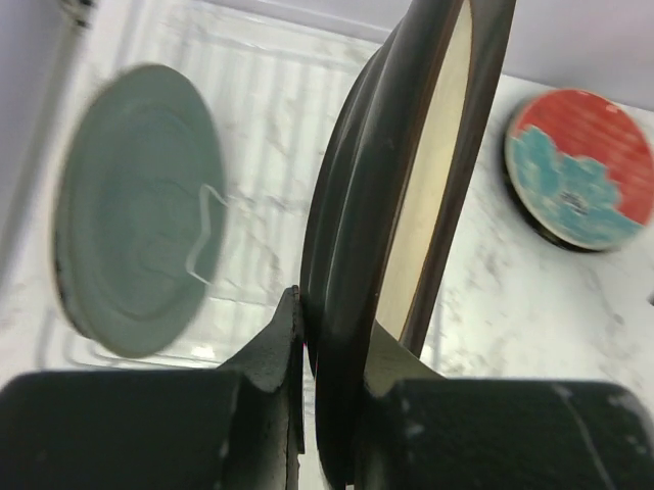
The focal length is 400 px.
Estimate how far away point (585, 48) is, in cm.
49.6
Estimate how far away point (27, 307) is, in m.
0.389
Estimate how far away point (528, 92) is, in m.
0.555
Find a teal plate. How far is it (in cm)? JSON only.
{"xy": [144, 155], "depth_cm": 28.7}
